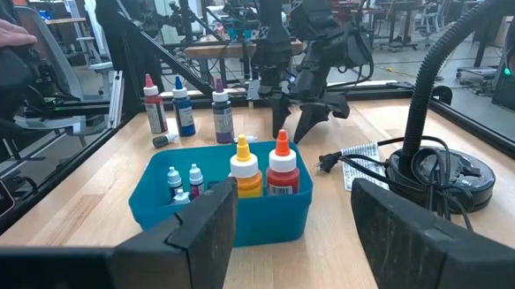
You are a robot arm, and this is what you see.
Query: I want to know the distance between the gripper fingertips and the cap located at (x=244, y=163). Round it.
Result: Around 16 cm
Query: How far apart are the jaw tips and the teal tray located at (x=271, y=216)? Round it.
Result: Around 18 cm
Query: distance gripper fingertips→the red-capped bottle located at (x=283, y=171)? Round it.
Result: Around 17 cm
